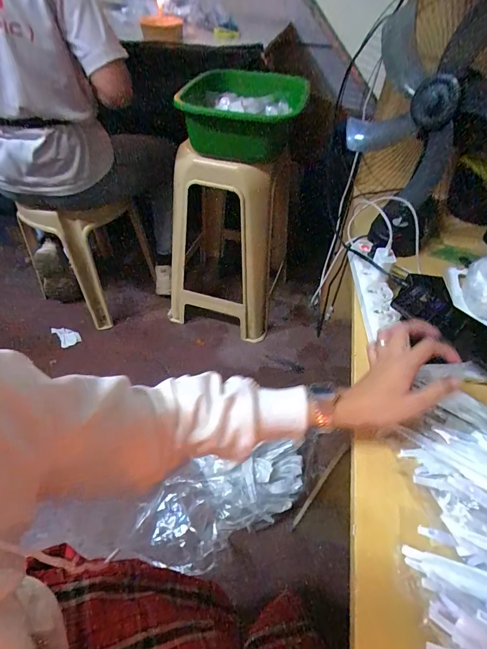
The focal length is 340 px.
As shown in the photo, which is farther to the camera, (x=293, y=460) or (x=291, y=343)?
(x=291, y=343)

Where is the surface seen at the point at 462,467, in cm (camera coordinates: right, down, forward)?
(23.9, 15.6, 37.5)

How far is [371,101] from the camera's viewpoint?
75.0 cm

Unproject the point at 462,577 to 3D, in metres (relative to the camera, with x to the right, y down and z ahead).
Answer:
(0.196, 0.228, 0.308)

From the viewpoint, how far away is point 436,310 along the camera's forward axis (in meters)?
0.500

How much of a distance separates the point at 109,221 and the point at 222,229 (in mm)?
399

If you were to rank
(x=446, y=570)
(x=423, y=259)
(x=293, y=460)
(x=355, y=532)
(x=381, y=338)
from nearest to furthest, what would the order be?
(x=446, y=570)
(x=355, y=532)
(x=381, y=338)
(x=423, y=259)
(x=293, y=460)

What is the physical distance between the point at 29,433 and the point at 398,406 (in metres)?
0.330

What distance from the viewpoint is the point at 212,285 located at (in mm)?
1538

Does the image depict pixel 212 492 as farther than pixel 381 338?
Yes

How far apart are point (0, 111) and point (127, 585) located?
89.2 centimetres

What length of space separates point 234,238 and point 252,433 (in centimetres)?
103.9

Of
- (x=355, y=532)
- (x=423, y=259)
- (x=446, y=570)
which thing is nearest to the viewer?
(x=446, y=570)

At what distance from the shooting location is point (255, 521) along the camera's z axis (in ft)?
2.658

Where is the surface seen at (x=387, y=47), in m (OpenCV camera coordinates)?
(0.261, -0.502, 0.623)

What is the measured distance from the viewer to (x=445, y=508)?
1.126 feet

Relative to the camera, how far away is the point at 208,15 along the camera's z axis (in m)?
1.000

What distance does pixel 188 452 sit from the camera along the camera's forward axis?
0.361 m

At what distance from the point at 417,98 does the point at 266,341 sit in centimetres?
84.4

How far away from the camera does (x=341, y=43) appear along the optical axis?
0.871 metres

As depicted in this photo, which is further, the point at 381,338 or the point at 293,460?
the point at 293,460

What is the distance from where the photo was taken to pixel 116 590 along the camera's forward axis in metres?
0.388

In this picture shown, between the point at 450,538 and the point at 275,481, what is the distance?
0.588 meters
